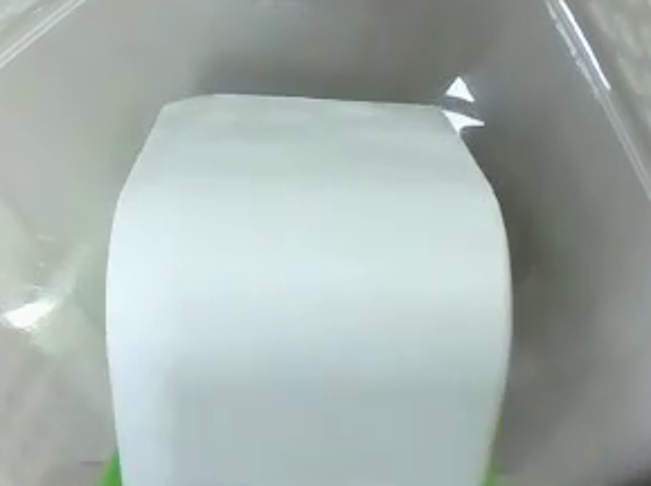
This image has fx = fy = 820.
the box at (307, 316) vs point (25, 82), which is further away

Point (25, 82)

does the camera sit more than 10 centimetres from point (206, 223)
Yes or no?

No

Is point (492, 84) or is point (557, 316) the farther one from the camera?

Point (557, 316)

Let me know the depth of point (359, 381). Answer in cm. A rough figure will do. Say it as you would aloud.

Nine centimetres

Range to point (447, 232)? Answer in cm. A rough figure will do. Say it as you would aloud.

Nine centimetres

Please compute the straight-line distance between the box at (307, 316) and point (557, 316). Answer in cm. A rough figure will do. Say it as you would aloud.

Eleven centimetres

